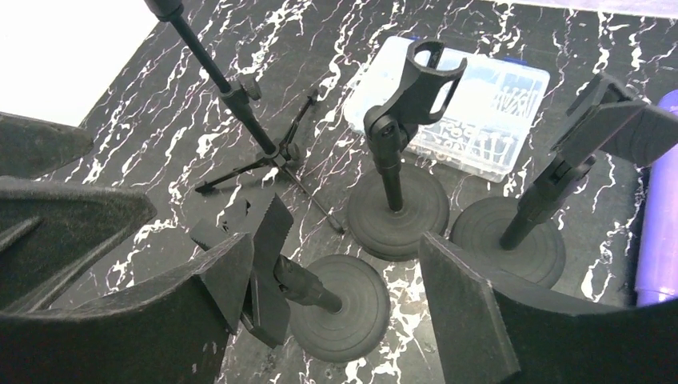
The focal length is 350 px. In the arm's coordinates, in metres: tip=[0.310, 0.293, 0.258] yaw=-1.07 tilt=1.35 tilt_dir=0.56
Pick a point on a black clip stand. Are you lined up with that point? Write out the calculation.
Black clip stand: pixel (281, 155)
Going straight down, the gripper lands at: (388, 314)
Offset right in the picture ≈ -0.111 m
Offset up in the picture ≈ 0.180 m
Picture right, in the arm's axes = (cos(yaw), sin(yaw)) = (cos(-1.07), sin(-1.07)) = (0.480, -0.877)
Picture up, in the arm's axes = (-sin(yaw), cos(yaw)) = (0.877, 0.480)
Move = offset right × picture right + offset up × picture up = -0.111 × (0.480, -0.877) + 0.180 × (0.877, 0.480) = (0.105, 0.184) m
New position = tip + move = (0.310, 0.293) + (0.105, 0.184) = (0.415, 0.477) m
Distance to move = √(0.105² + 0.184²) = 0.212 m
Lined up (within 0.02 m)? 0.212 ≥ 0.02, so no
